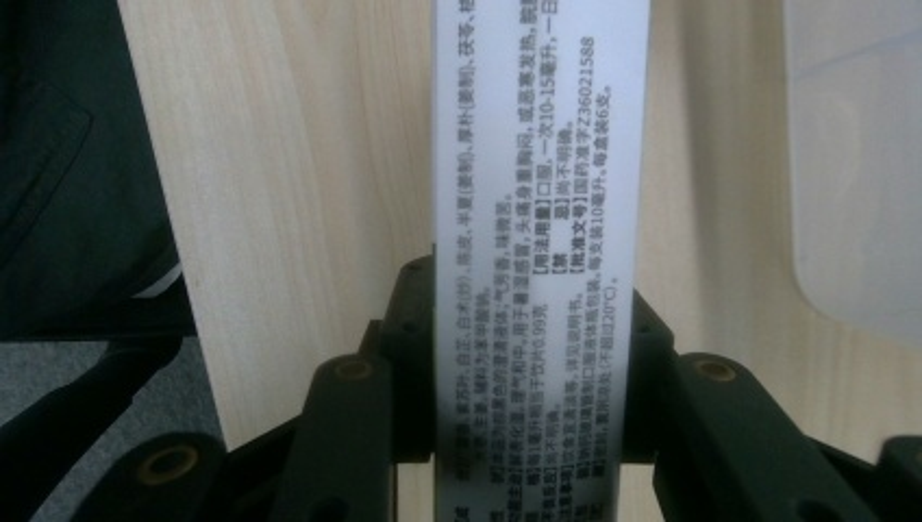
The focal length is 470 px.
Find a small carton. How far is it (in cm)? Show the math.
Location: (533, 218)
Endpoints: (434, 258), (632, 262)
Span in the image = √((632 − 434)² + (262 − 258)²) = 198 px
Real span ≈ 2.7 cm
Distance = focal length × real span ÷ span in the image = 470 × 2.7 ÷ 198 = 6.4 cm
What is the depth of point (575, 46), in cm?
5.8
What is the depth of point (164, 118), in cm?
15.5
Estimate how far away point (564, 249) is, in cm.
6.4
